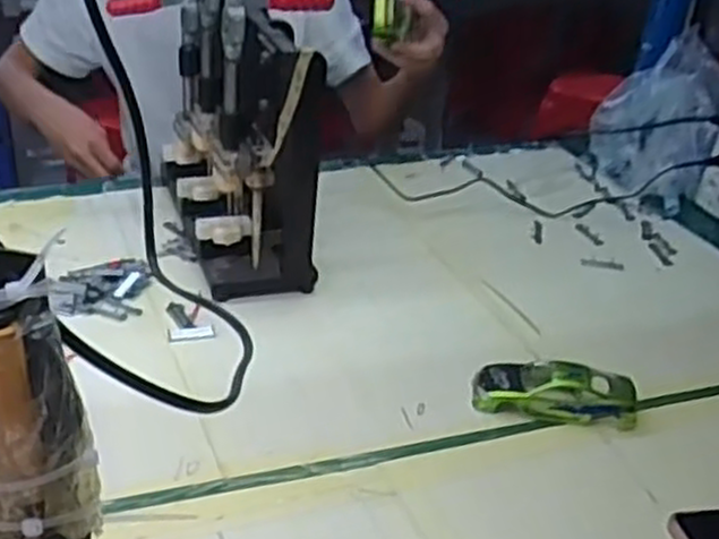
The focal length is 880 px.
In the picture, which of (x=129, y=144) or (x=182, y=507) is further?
(x=129, y=144)

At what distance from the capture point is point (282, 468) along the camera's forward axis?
2.091ft

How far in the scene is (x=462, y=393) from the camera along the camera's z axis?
2.402 ft

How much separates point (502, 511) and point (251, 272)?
34.6 centimetres

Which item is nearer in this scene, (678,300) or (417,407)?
(417,407)

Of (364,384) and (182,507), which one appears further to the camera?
(364,384)

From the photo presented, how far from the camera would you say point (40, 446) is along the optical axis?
250 millimetres

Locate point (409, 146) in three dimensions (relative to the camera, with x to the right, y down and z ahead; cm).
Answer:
(14.3, -37.2, 288.7)

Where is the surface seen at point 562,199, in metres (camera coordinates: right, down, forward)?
(0.228, -0.074, 1.069)

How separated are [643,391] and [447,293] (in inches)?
8.48

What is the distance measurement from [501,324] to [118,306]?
36.1 cm

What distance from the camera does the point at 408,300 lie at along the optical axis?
2.842 ft

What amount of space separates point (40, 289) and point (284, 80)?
52.7cm

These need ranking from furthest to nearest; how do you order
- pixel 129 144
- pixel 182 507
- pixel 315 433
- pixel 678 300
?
1. pixel 129 144
2. pixel 678 300
3. pixel 315 433
4. pixel 182 507

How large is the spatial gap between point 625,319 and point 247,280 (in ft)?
1.196

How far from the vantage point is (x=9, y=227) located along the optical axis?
35.13 inches

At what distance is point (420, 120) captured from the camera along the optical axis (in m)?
2.835

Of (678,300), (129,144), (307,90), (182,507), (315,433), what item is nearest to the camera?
(182,507)

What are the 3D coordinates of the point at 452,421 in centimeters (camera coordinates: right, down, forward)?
(7.3, 12.6, 71.4)

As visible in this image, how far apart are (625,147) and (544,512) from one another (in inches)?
25.26

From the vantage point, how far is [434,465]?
25.84 inches

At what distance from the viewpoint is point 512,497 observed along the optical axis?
63.7 centimetres

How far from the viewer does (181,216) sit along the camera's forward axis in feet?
3.102
